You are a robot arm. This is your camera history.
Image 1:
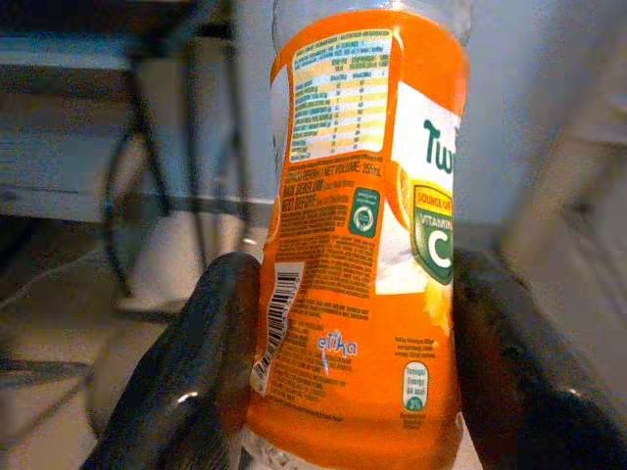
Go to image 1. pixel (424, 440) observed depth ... 7 cm.
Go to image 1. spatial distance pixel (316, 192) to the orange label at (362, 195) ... 1 cm.
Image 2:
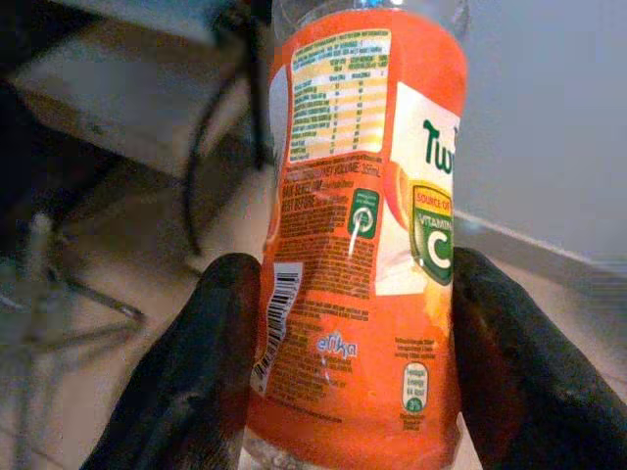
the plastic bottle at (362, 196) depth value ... 7 cm.
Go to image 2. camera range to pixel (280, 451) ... 7 cm.
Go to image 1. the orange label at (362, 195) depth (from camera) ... 7 cm.
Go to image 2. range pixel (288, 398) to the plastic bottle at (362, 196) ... 4 cm.
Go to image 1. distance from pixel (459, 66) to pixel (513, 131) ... 89 cm.
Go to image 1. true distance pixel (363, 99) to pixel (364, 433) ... 6 cm.
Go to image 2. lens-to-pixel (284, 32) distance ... 9 cm.
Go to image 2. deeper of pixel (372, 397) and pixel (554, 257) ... Pixel (554, 257).
